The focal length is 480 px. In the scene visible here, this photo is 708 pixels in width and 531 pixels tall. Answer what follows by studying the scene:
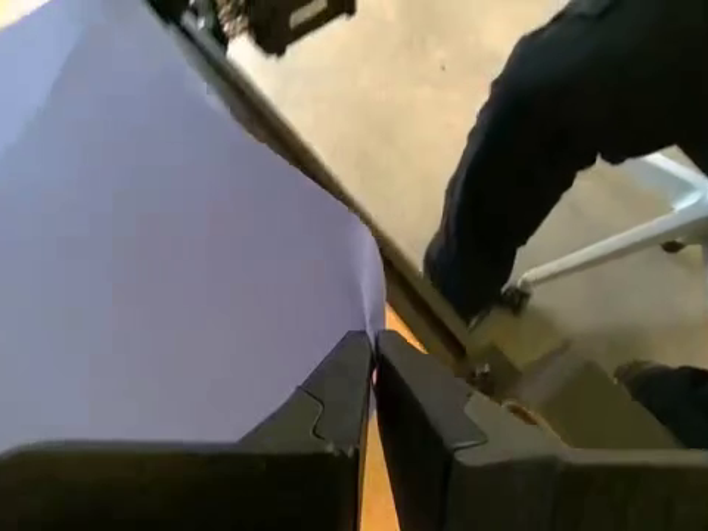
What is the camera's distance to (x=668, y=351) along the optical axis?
0.84m

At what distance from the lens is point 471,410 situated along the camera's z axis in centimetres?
6.9

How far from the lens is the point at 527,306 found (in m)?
0.88

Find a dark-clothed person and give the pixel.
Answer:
(605, 133)

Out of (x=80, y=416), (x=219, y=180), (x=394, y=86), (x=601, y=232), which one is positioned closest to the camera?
(x=80, y=416)

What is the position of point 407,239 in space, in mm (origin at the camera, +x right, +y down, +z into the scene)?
(103, -50, 937)

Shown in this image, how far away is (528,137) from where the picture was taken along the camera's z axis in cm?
50.8

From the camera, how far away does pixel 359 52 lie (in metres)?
1.13

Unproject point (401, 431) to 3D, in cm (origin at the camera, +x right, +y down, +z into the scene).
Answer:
(0.8, 2.8, 8.1)

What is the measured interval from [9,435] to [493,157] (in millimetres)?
506

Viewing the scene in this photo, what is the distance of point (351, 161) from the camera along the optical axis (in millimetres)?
1006

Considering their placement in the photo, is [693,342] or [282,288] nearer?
[282,288]

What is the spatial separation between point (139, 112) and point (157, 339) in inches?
4.79

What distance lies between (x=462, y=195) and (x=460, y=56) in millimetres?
649

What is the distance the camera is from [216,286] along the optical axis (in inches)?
7.97

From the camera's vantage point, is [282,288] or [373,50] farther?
[373,50]

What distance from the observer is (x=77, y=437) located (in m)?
0.18

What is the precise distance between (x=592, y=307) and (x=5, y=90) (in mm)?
899
